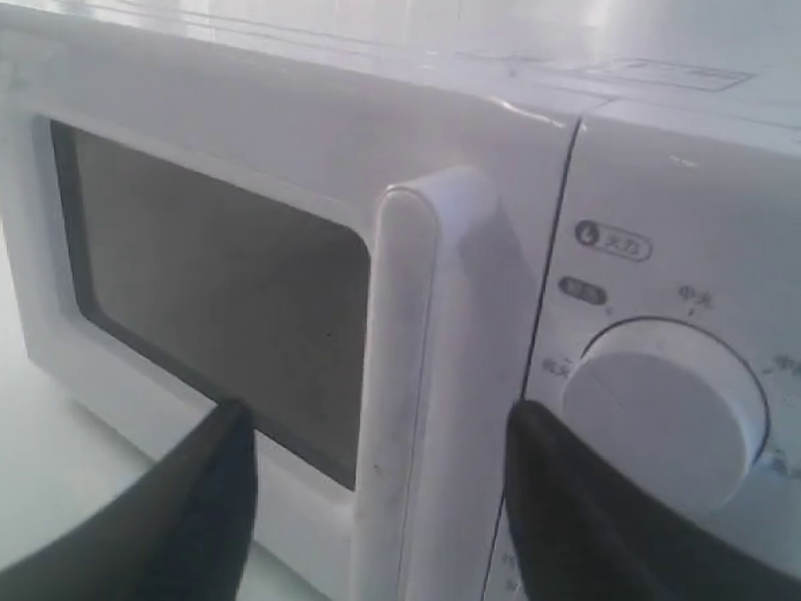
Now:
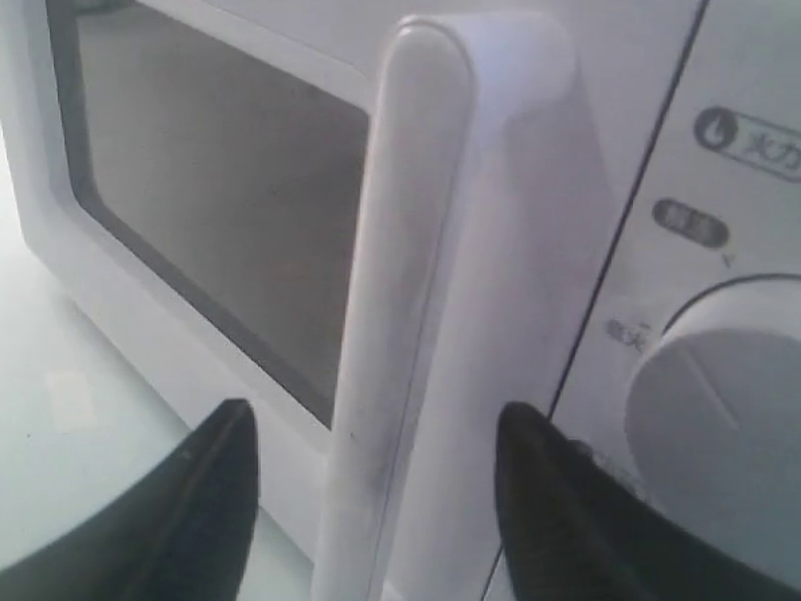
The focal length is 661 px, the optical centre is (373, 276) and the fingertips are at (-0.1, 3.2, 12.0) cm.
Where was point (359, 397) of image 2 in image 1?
[378, 435]
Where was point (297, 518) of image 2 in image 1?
[321, 569]
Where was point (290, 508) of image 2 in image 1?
[315, 563]
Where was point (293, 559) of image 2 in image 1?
out of view
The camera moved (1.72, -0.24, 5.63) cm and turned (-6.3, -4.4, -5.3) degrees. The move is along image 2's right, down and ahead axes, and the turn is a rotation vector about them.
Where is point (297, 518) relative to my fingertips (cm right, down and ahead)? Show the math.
Match in image 1: (321, 569)
Lens distortion: small
With the camera's turn undone = (321, 569) rotated by (6.3, 4.4, 5.3) degrees = (351, 481)
Disparity in x = 351 - 297 = 54 px
Pixels from centre = 351 - 373 = -22 px
Depth = (focal length * move right - pixels from centre * move ahead) / disparity = (661 * 1.72 - (-22) * 5.63) / 54 = (1136.92 - (-123.86)) / 54 = 1260.78 / 54 = 23.3 cm
Right of the camera = (x - centre x) * depth / focal length = (297 - 373) * 23.3 / 661 = -2.7 cm
Down from the camera = (y - centre y) * depth / focal length = (518 - 276) * 23.3 / 661 = 8.5 cm
Offset = (right, down, depth) - fingertips = (-2.7, 8.5, 23.3) - (-0.1, 3.2, 12.0) = (-2.6, 5.3, 11.3) cm
Between the fingers? no
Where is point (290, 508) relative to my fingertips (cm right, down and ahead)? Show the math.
Match in image 1: (315, 563)
Lens distortion: small
With the camera's turn undone = (315, 563) rotated by (6.3, 4.4, 5.3) degrees = (345, 475)
Disparity in x = 345 - 290 = 55 px
Pixels from centre = 345 - 373 = -28 px
Depth = (focal length * move right - pixels from centre * move ahead) / disparity = (661 * 1.72 - (-28) * 5.63) / 55 = (1136.92 - (-157.64)) / 55 = 1294.56 / 55 = 23.5 cm
Right of the camera = (x - centre x) * depth / focal length = (290 - 373) * 23.5 / 661 = -3.0 cm
Down from the camera = (y - centre y) * depth / focal length = (508 - 276) * 23.5 / 661 = 8.2 cm
Offset = (right, down, depth) - fingertips = (-3.0, 8.2, 23.5) - (-0.1, 3.2, 12.0) = (-2.9, 5.0, 11.5) cm
Between the fingers? no
